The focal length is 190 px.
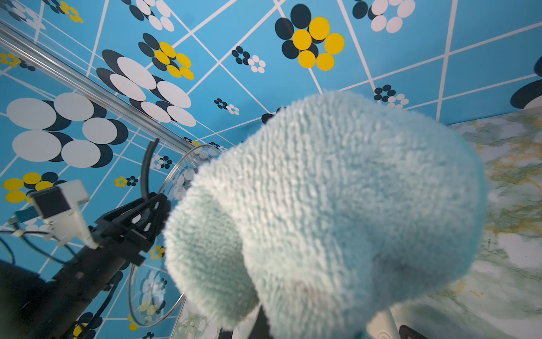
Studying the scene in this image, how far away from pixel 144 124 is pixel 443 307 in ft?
2.894

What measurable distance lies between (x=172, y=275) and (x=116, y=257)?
11.80 inches

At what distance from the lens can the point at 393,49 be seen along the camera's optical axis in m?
0.301

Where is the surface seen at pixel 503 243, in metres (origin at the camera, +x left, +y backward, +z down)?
(-0.314, -0.267, 0.104)

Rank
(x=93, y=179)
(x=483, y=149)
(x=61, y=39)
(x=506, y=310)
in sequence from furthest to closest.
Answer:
(x=93, y=179) → (x=61, y=39) → (x=483, y=149) → (x=506, y=310)

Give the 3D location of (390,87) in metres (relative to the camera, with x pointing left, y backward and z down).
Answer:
(-0.204, -0.355, -0.137)

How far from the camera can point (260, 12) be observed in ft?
1.001

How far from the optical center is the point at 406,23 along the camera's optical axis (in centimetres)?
26.9

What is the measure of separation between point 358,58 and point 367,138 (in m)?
0.338

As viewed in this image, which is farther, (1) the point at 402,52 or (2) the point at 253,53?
(2) the point at 253,53

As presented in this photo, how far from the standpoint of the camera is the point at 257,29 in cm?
32.9

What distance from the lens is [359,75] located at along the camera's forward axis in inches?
13.84

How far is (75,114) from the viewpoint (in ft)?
1.838

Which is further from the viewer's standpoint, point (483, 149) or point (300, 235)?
point (483, 149)

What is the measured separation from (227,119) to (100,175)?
43.1cm

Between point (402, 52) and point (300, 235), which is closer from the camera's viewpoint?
point (300, 235)

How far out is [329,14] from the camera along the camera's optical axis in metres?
0.284

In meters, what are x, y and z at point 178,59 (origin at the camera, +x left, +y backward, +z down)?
(0.235, -0.430, -0.226)

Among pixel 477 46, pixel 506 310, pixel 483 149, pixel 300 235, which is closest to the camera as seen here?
pixel 300 235

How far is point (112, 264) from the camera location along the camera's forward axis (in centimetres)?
26.7

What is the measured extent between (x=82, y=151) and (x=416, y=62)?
0.860m

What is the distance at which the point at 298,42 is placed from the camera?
0.330m

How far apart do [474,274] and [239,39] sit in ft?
1.693
